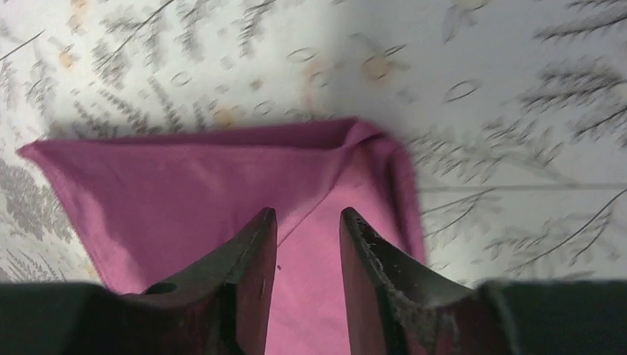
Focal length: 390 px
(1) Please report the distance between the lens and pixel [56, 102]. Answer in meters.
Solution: Depth: 0.234m.
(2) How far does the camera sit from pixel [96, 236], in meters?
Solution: Depth: 0.269m.
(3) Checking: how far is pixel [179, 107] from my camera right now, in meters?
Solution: Estimated at 0.188m.
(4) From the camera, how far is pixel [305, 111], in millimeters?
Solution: 157mm from the camera.
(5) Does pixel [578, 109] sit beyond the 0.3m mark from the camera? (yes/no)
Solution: no
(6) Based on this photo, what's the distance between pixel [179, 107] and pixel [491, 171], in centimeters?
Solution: Roughly 14.0cm in a straight line.
